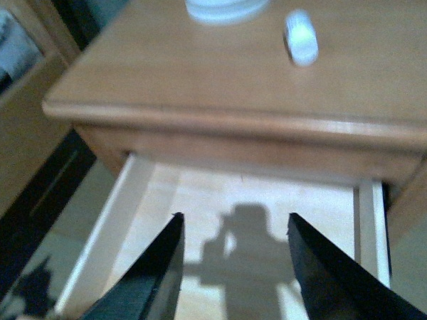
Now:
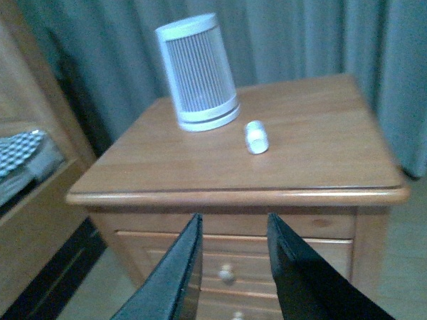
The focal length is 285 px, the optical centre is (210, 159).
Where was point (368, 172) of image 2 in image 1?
out of view
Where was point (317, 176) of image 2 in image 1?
[389, 103]
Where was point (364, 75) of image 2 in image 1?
out of view
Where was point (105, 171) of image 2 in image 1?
[90, 74]
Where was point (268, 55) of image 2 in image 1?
out of view
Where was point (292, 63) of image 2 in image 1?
out of view
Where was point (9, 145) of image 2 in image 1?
out of view
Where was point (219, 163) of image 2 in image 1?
[246, 72]
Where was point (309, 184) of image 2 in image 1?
[378, 115]
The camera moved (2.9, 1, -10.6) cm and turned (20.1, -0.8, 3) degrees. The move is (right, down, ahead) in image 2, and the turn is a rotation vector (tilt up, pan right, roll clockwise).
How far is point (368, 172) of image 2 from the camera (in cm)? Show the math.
Match in image 1: out of view, so can't triangulate
Depth by eye ≈ 34.6 cm
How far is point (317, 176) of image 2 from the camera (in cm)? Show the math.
Match in image 1: (389, 103)
Lens distortion: small
With the camera's turn undone = (389, 103) rotated by (-20.1, 0.8, -3) degrees = (392, 195)
Parallax in x = 392 - 317 = 75 px
Pixels from centre = 392 - 210 = 182 px
Depth = (focal length · move right - pixels from centre · move ahead) / parallax = (285 · 2.9 - 182 · (-10.6)) / 75 = (826.5 - (-1929.2)) / 75 = 2755.7 / 75 = 36.7 cm
